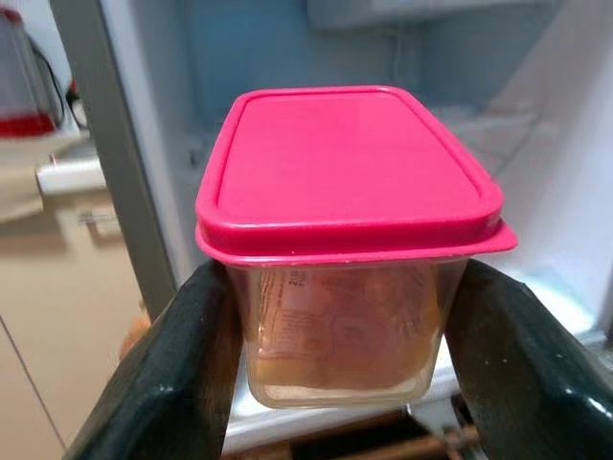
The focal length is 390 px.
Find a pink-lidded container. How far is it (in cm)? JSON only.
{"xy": [346, 210], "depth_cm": 7.3}
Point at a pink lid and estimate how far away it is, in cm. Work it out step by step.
Position in the image: (339, 174)
Edges: (202, 180), (482, 169)
Apparent span = sqrt((482 - 202)^2 + (180 - 169)^2) = 280 px
Actual span ≈ 6.2 cm
Depth = focal length * actual span / apparent span = 390 * 6.2 / 280 = 8.6 cm
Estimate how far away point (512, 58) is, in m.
0.414
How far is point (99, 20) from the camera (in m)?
0.190
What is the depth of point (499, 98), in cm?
44.2
